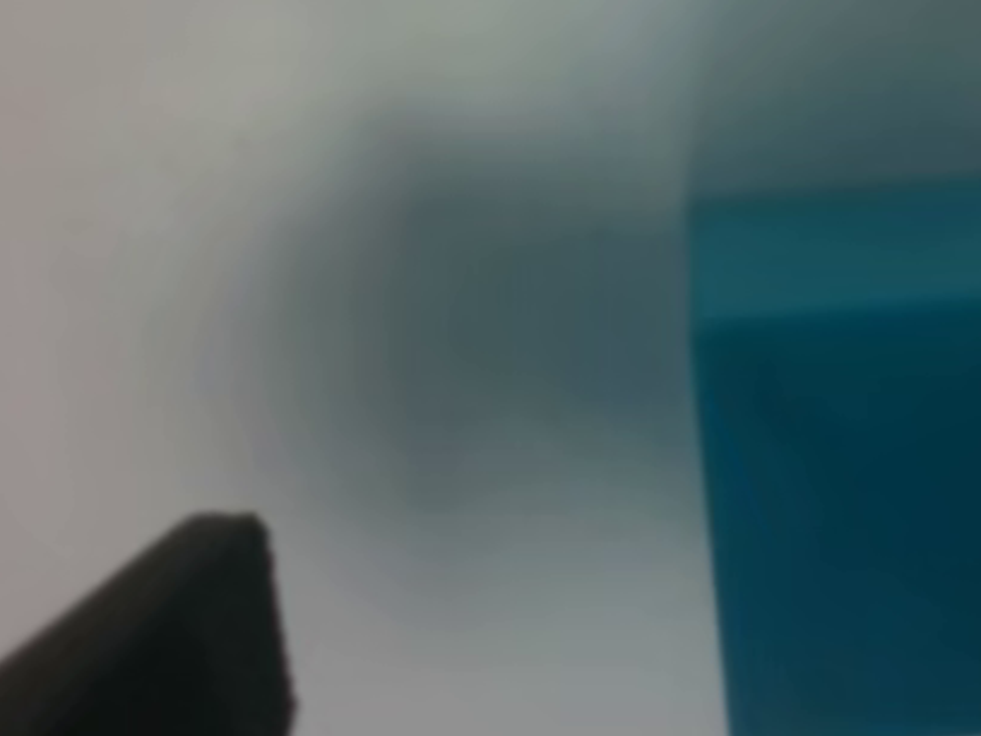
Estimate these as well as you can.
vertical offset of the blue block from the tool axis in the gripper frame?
Up: 1.8 cm.
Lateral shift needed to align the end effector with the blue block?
Right: 1.3 cm.
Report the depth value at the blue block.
Around 10.9 cm.
